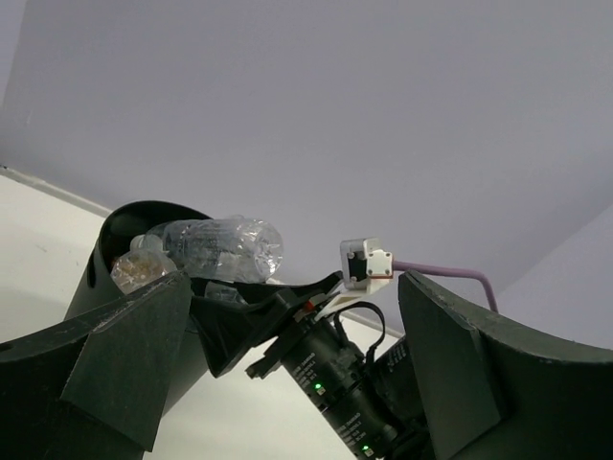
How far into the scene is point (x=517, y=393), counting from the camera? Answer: It's roughly 6.6 centimetres from the lens.
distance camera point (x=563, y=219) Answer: It's roughly 92.4 centimetres from the lens.
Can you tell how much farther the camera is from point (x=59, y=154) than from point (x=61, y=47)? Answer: I'd say 10.1 centimetres.
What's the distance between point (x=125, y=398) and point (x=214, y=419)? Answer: That's roughly 53.2 centimetres.
